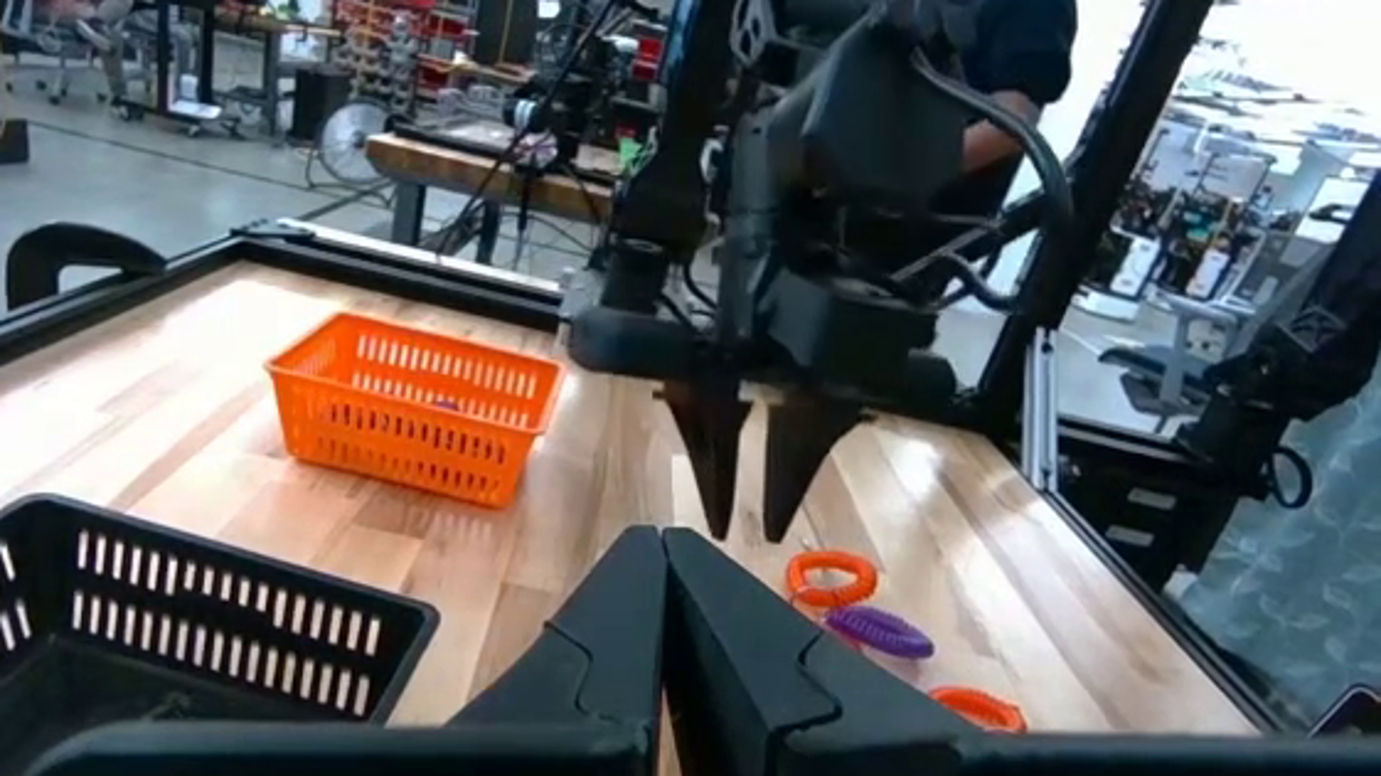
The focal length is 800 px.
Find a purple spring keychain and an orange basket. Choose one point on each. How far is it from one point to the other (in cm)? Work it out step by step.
Purple spring keychain: at (865, 622), depth: about 40.3 cm
Orange basket: at (414, 407), depth: about 41.7 cm
Offset in the image plane: about 25.6 cm
Depth offset = 41.7 - 40.3 = 1.4 cm
Distance = sqrt(offset in the image plane^2 + depth offset^2) = sqrt(25.6^2 + 1.4^2) = 25.6 cm
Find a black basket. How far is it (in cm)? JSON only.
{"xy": [77, 619], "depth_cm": 29.3}
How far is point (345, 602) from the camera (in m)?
0.278
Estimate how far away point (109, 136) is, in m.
4.193
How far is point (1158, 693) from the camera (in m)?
0.429
